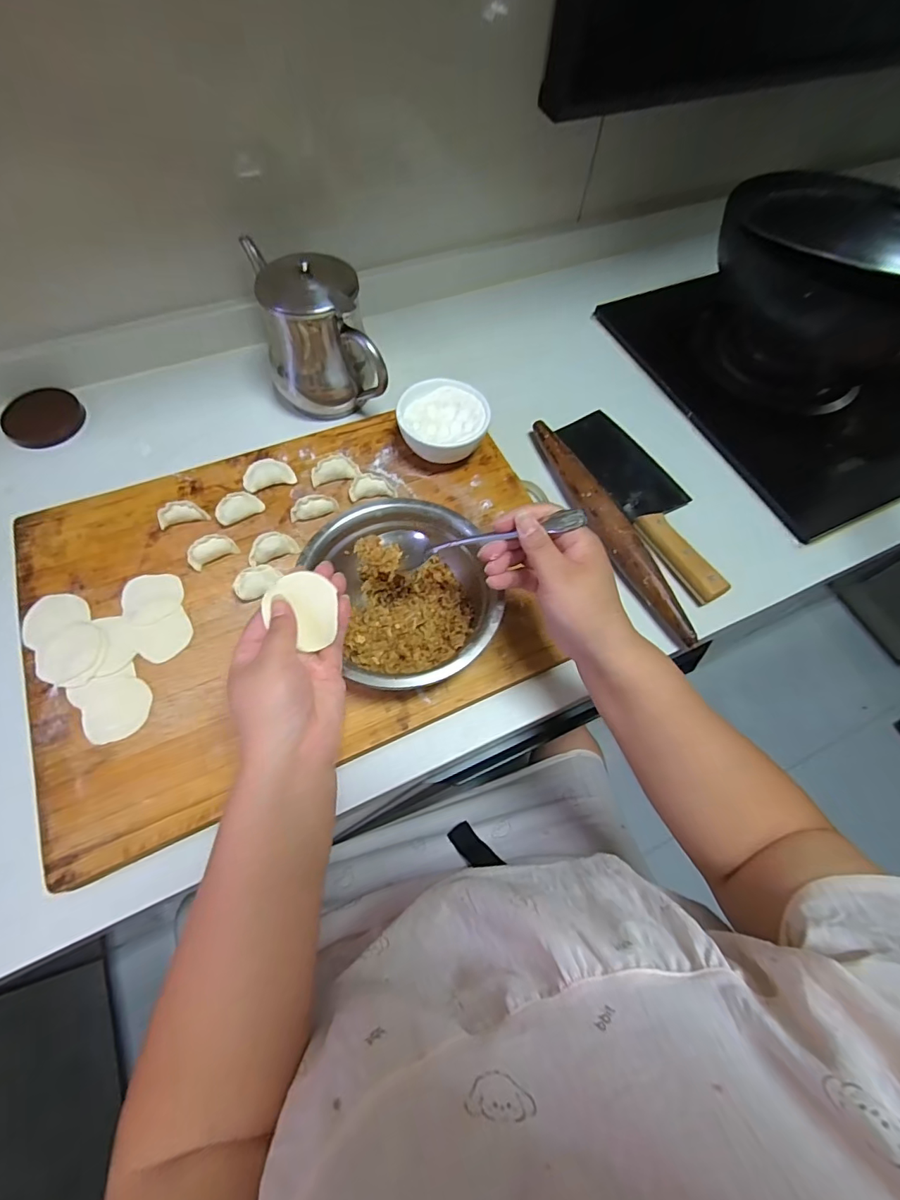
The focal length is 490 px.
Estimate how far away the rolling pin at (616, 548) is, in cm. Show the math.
Opposite edges: (536, 422), (693, 647)
Real size parallel to the image plane ≈ 29.7 cm
Size in pixels = √((693 - 536)² + (647 - 422)²) = 274 px
Depth = focal length × real size / size in pixels = 490 × 29.7 / 274 = 53.1 cm
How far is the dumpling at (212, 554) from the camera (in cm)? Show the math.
Opposite edges: (187, 562), (234, 541)
Real size parallel to the image plane ≈ 4.9 cm
Size in pixels = √((234 - 187)² + (562 - 541)²) = 51 px
Depth = focal length × real size / size in pixels = 490 × 4.9 / 51 = 47.1 cm
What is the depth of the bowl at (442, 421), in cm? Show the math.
Opposite edges: (396, 419), (490, 419)
Real size parallel to the image plane ≈ 10.3 cm
Size in pixels = 490 - 396 = 94 px
Depth = focal length × real size / size in pixels = 490 × 10.3 / 94 = 53.7 cm
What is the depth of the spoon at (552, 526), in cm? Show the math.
Opposite edges: (402, 553), (583, 511)
Real size parallel to the image plane ≈ 14.1 cm
Size in pixels = √((583 - 402)² + (553 - 511)²) = 186 px
Depth = focal length × real size / size in pixels = 490 × 14.1 / 186 = 37.1 cm
